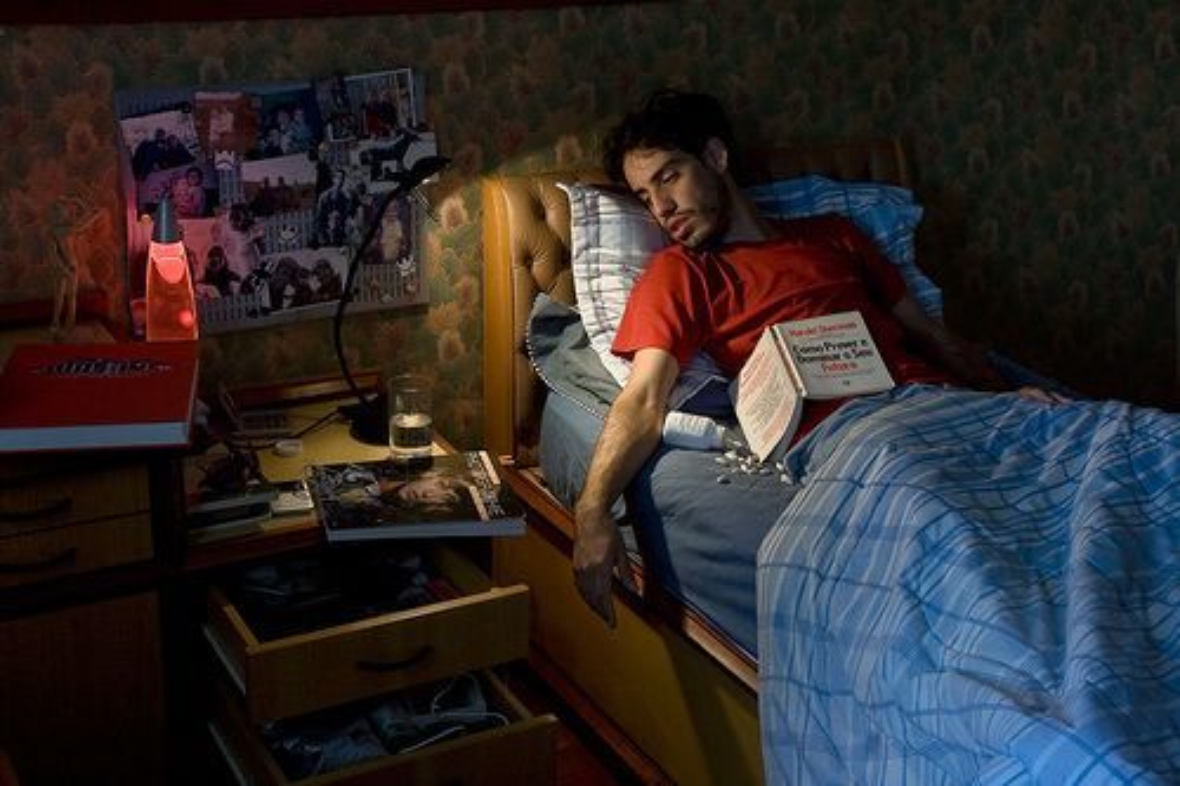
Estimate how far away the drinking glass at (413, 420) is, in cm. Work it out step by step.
Opposite edges: (408, 372), (408, 457)
Actual span ≈ 13.5 cm
Span in the image = 457 - 372 = 85 px
Focal length ≈ 1600 px
Distance from the camera = focal length * actual span / span in the image = 1600 * 13.5 / 85 = 254.1 cm
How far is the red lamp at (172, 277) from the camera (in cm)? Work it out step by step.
Opposite edges: (170, 197), (169, 341)
Actual span ≈ 21.5 cm
Span in the image = sqrt((170 - 169)^2 + (341 - 197)^2) = 144 px
Distance from the camera = focal length * actual span / span in the image = 1600 * 21.5 / 144 = 238.9 cm
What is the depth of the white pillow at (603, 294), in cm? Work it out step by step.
Opposite edges: (587, 183), (621, 385)
Actual span ≈ 35.4 cm
Span in the image = sqrt((621 - 587)^2 + (385 - 183)^2) = 205 px
Distance from the camera = focal length * actual span / span in the image = 1600 * 35.4 / 205 = 276.3 cm
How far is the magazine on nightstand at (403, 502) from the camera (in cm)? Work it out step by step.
Opposite edges: (313, 500), (512, 493)
Actual span ≈ 29.0 cm
Span in the image = sqrt((512 - 313)^2 + (500 - 493)^2) = 199 px
Distance from the camera = focal length * actual span / span in the image = 1600 * 29.0 / 199 = 233.2 cm
